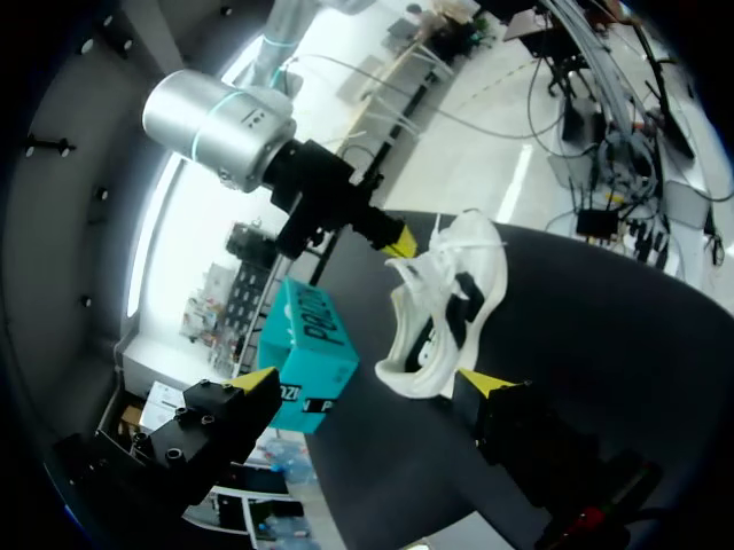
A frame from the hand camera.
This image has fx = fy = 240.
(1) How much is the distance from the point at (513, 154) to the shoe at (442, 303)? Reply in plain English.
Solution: The straight-line distance between the point at (513, 154) and the shoe at (442, 303) is 160.4 centimetres.
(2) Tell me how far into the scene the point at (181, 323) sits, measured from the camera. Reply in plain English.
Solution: The image puts the point at (181, 323) at a depth of 274.2 centimetres.
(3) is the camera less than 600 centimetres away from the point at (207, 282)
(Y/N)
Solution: Y
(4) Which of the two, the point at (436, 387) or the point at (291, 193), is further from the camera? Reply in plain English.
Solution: Of the point at (436, 387) and the point at (291, 193), the camera is farther from the point at (436, 387).
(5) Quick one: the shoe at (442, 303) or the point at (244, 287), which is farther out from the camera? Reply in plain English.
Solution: Of the point at (244, 287) and the shoe at (442, 303), the more distant from the viewpoint is the point at (244, 287).
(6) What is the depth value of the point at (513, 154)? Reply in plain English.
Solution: In this image, the depth of the point at (513, 154) is roughly 126.7 centimetres.
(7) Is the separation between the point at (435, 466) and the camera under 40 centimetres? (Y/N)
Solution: Y
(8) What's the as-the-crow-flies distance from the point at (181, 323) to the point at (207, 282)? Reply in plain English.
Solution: As the crow flies, the point at (181, 323) to the point at (207, 282) is 99.2 centimetres.
